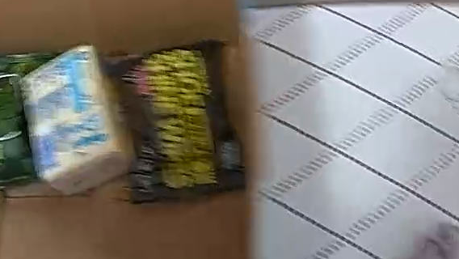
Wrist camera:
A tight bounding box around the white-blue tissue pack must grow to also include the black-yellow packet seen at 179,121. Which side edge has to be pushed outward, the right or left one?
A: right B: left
A
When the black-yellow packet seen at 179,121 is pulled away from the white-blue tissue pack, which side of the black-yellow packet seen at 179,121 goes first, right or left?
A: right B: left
A
